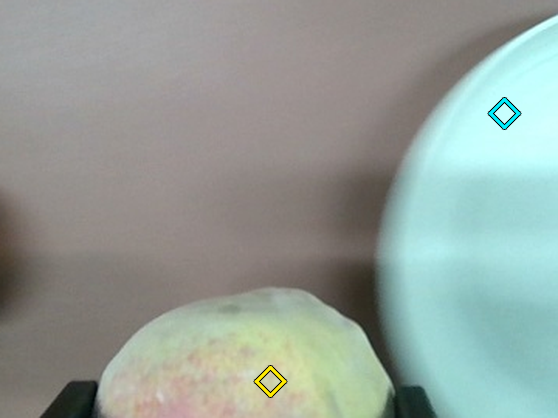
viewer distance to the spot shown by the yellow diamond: 12.7 centimetres.
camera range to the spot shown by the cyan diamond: 26.2 centimetres.
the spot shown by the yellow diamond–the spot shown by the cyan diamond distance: 18.6 centimetres.
